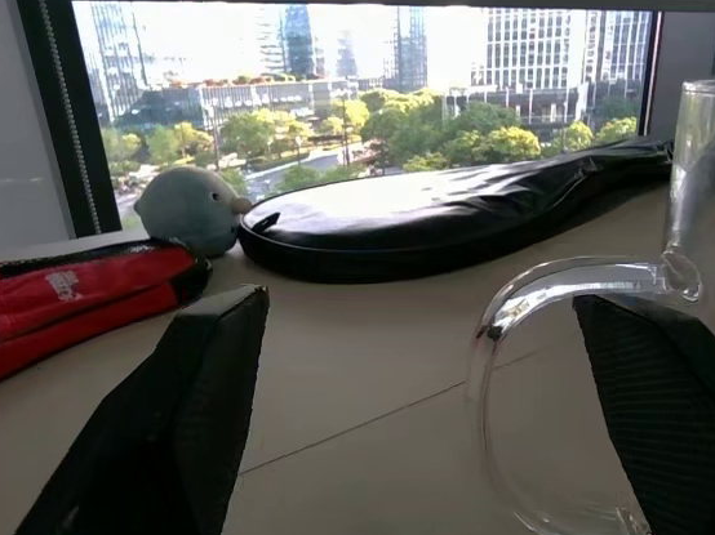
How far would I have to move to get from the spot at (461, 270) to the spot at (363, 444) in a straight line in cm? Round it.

approx. 18 centimeters

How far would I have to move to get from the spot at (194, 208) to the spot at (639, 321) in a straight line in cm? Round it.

approx. 34 centimeters

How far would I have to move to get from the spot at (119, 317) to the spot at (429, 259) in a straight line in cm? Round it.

approx. 18 centimeters

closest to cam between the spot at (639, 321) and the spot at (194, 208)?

the spot at (639, 321)

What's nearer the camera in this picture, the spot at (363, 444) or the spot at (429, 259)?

the spot at (363, 444)

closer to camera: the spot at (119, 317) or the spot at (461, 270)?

the spot at (119, 317)

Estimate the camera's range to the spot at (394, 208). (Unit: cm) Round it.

approx. 38 centimeters

